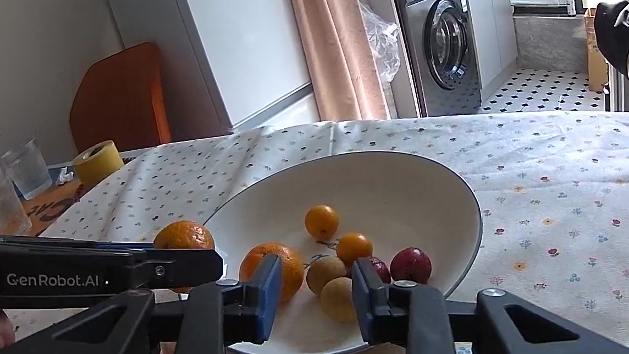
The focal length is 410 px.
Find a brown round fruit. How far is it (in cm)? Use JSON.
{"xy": [326, 268], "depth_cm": 25.0}
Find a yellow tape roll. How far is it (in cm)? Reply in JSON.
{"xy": [97, 162], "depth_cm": 56.8}
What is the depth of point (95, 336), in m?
0.07
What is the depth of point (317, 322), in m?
0.24
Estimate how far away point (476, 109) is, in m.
2.06
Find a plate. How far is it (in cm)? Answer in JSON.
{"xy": [399, 199], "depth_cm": 30.8}
